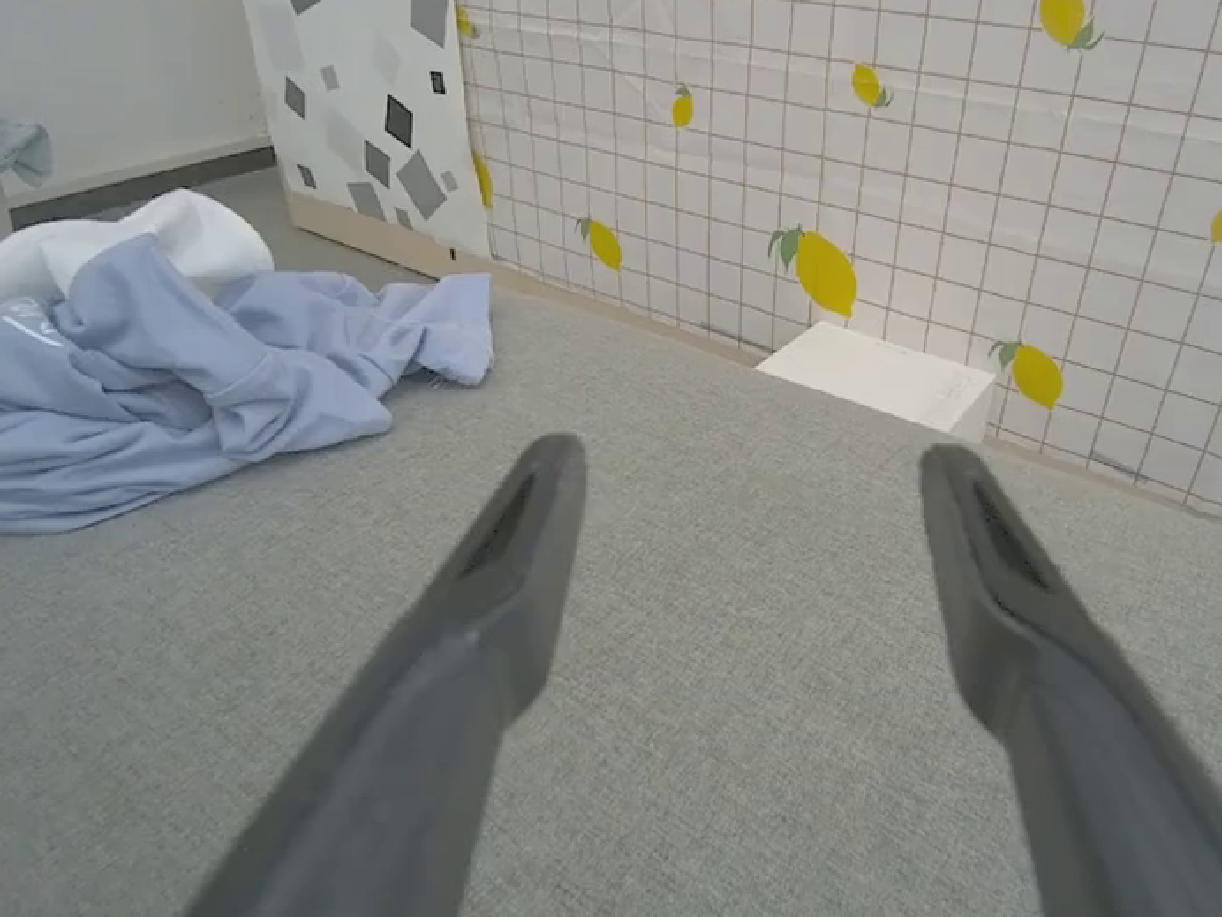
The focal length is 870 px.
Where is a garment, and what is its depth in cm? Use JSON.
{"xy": [142, 384], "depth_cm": 36.7}
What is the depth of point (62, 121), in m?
1.67
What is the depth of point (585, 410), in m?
0.44
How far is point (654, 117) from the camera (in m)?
1.07
